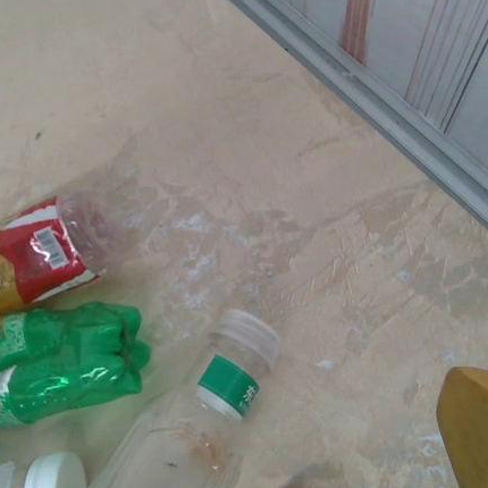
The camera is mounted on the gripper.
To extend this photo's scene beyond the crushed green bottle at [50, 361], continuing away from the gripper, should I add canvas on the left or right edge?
left
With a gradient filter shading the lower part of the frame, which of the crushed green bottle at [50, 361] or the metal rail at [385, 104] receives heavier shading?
the crushed green bottle
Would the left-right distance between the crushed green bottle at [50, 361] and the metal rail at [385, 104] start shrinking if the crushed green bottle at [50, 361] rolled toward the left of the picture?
no
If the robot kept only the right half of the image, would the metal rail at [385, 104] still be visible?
yes
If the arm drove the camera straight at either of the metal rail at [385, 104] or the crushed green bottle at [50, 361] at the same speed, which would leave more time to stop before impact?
the metal rail
